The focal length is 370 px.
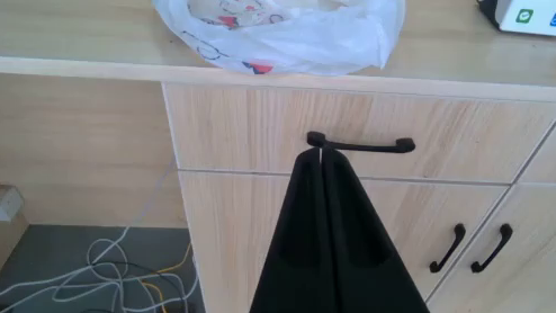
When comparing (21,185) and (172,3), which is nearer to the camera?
(172,3)

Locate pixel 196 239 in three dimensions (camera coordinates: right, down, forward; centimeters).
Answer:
(-12.2, 12.6, 56.1)

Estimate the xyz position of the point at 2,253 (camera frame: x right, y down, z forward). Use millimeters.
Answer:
(-849, 303, 1173)

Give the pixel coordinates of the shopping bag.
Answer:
(278,15)

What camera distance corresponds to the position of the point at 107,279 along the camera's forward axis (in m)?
1.150

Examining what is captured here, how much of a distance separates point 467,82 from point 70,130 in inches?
38.79

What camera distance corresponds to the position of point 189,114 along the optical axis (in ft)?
1.343

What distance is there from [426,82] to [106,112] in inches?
33.24

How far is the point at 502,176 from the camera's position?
47.1cm

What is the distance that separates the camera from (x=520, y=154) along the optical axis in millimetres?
445

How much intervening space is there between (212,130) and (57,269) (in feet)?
3.417

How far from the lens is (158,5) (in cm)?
40.2

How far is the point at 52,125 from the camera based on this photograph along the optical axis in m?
1.011

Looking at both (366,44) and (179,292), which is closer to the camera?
(366,44)

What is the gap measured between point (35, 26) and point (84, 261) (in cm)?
96.5

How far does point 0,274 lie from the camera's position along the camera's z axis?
1.161 meters

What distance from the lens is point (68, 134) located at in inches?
40.58

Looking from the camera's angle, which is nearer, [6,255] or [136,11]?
[136,11]
